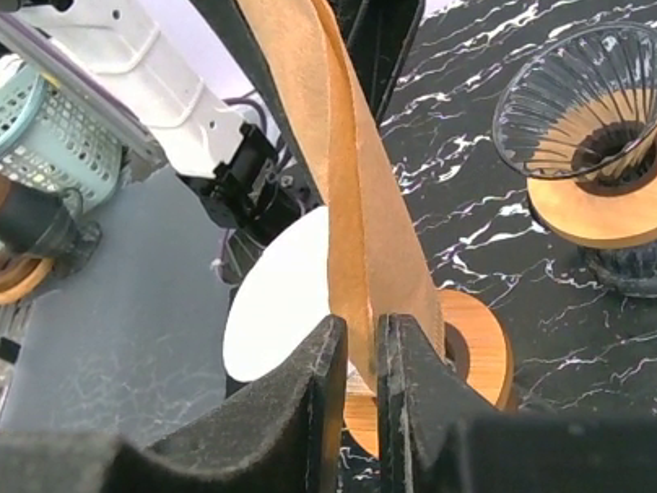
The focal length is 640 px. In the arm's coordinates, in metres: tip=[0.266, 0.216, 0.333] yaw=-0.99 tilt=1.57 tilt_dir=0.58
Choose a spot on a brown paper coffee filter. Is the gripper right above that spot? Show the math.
Brown paper coffee filter: at (379, 274)
Going straight down, the gripper lands at: (361, 323)
Gap right in the image ≈ 0.008 m
Gap up in the image ≈ 0.007 m
Image right, in the arm's axes = (cos(yaw), sin(yaw)) = (cos(-0.99), sin(-0.99)) = (0.549, -0.836)
Image up, in the arm's axes = (-sin(yaw), cos(yaw)) = (0.836, 0.549)
Move = gap right × image right + gap up × image up = 0.008 × (0.549, -0.836) + 0.007 × (0.836, 0.549) = (0.010, -0.003) m
Target = tip + move = (0.266, 0.216) + (0.010, -0.003) = (0.276, 0.213) m
Distance to move = √(0.010² + (-0.003)²) = 0.010 m
Lined up (within 0.02 m)? 0.010 < 0.02, so yes
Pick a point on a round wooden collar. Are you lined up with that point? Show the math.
Round wooden collar: at (635, 217)
Going straight down, the gripper lands at: (361, 323)
Gap right in the image ≈ 0.066 m
Gap up in the image ≈ 0.167 m
Image right, in the arm's axes = (cos(yaw), sin(yaw)) = (cos(-0.99), sin(-0.99)) = (0.549, -0.836)
Image up, in the arm's axes = (-sin(yaw), cos(yaw)) = (0.836, 0.549)
Move = gap right × image right + gap up × image up = 0.066 × (0.549, -0.836) + 0.167 × (0.836, 0.549) = (0.176, 0.037) m
Target = tip + move = (0.266, 0.216) + (0.176, 0.037) = (0.442, 0.253) m
Distance to move = √(0.176² + 0.037²) = 0.180 m
Lined up (within 0.02 m)? 0.180 ≥ 0.02, so no
